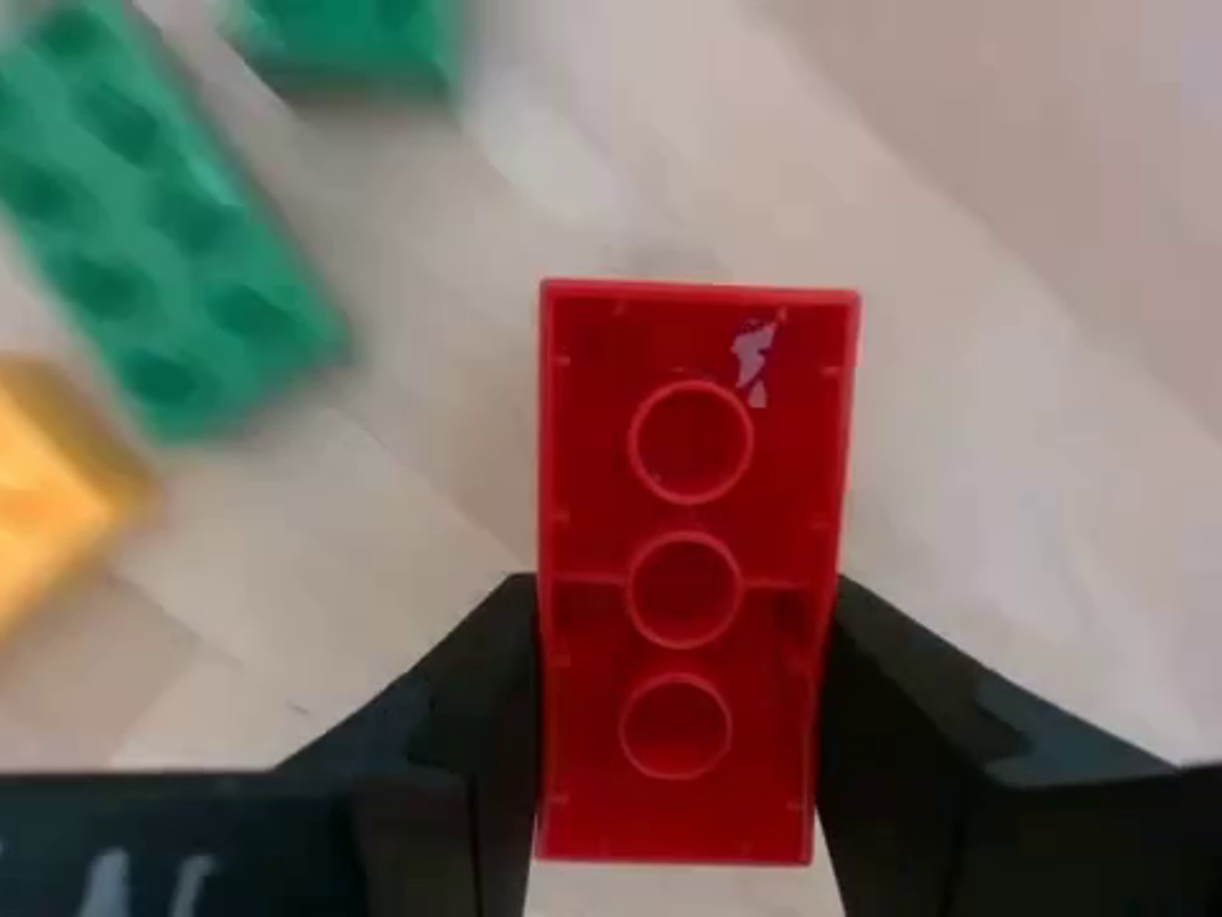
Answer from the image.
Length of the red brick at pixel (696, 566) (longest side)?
Maybe 6.2 centimetres.
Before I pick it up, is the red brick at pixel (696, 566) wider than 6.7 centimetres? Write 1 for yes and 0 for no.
0
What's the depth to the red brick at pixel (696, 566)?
The camera is 8.6 centimetres from the red brick at pixel (696, 566).
